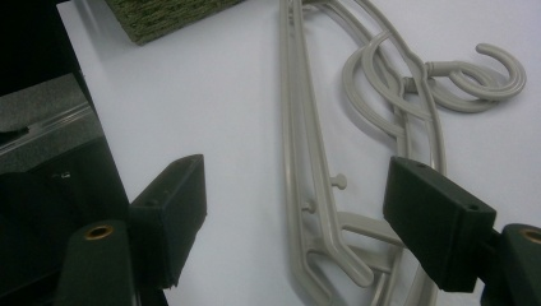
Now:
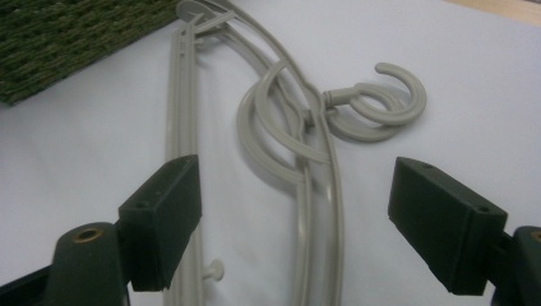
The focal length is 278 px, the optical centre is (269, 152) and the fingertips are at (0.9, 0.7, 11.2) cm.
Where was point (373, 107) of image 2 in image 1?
[471, 82]
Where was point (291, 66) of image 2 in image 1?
[394, 38]
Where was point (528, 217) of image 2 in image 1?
out of view
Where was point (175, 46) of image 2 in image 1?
[283, 9]
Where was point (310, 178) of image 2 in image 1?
[410, 131]
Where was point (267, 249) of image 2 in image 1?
[368, 182]
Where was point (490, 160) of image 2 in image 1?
out of view
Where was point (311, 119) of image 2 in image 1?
[413, 84]
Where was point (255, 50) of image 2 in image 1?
[357, 21]
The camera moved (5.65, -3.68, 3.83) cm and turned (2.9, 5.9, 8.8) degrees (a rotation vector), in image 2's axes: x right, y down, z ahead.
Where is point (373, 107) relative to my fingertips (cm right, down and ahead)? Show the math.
Match in image 1: (471, 82)
Lens distortion: small
With the camera's turn undone = (471, 82) rotated by (-2.9, -5.9, -8.8) degrees = (417, 75)
Disparity in x = 417 − 373 = 44 px
Pixels from centre = 417 − 269 = 148 px
Depth = (focal length × move right − pixels from centre × move ahead) / disparity = (278 × 5.65 − 148 × 3.83) / 44 = (1570.7 − 566.84) / 44 = 1003.86 / 44 = 22.8 cm
Right of the camera = (x − centre x) × depth / focal length = (373 − 269) × 22.8 / 278 = 8.5 cm
Down from the camera = (y − centre y) × depth / focal length = (107 − 152) × 22.8 / 278 = -3.7 cm
Offset = (right, down, depth) − fingertips = (8.5, -3.7, 22.8) − (0.9, 0.7, 11.2) = (7.6, -4.4, 11.6) cm
Would the fingertips close on that exact spot? no
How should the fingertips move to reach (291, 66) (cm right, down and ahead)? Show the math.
Match in image 1: (394, 38)
Lens distortion: small
With the camera's turn undone = (394, 38) rotated by (-2.9, -5.9, -8.8) degrees = (342, 43)
Disparity in x = 342 − 291 = 51 px
Pixels from centre = 342 − 269 = 73 px
Depth = (focal length × move right − pixels from centre × move ahead) / disparity = (278 × 5.65 − 73 × 3.83) / 51 = (1570.7 − 279.59) / 51 = 1291.11 / 51 = 25.3 cm
Right of the camera = (x − centre x) × depth / focal length = (291 − 269) × 25.3 / 278 = 2.0 cm
Down from the camera = (y − centre y) × depth / focal length = (66 − 152) × 25.3 / 278 = -7.8 cm
Offset = (right, down, depth) − fingertips = (2.0, -7.8, 25.3) − (0.9, 0.7, 11.2) = (1.1, -8.5, 14.1) cm
Would the fingertips close on that exact spot? no
